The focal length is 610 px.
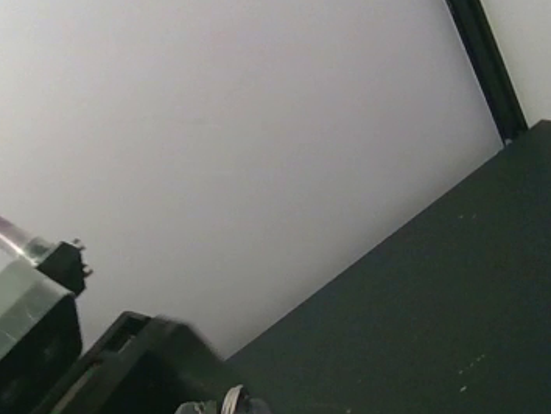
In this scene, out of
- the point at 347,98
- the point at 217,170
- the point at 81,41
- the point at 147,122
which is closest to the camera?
the point at 81,41

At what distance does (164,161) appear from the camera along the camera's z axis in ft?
2.499

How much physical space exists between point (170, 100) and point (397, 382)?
1.362 feet

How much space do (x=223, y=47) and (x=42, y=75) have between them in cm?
22.1

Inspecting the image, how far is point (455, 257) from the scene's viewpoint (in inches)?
29.53

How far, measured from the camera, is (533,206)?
75.7cm

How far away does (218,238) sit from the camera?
0.820m

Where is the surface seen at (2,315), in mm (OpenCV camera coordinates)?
(-79, 31, 169)

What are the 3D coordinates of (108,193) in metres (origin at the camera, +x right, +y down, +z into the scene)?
(-0.209, -0.016, 0.743)

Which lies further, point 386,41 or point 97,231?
point 386,41

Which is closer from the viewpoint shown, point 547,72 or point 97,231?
point 97,231

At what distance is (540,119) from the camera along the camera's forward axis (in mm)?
911

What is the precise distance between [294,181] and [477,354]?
338mm

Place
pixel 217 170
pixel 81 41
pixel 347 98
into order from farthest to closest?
1. pixel 347 98
2. pixel 217 170
3. pixel 81 41

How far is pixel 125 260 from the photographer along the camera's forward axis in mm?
775

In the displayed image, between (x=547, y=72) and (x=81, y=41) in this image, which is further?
(x=547, y=72)

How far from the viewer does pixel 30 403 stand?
0.640ft

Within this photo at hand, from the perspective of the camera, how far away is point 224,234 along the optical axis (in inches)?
32.35

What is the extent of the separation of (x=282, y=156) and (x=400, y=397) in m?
0.353

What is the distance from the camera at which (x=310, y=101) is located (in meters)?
0.823

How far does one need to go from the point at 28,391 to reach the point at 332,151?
0.698 meters

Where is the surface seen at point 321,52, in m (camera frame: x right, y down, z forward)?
(0.058, -0.202, 0.811)

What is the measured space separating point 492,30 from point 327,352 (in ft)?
1.642
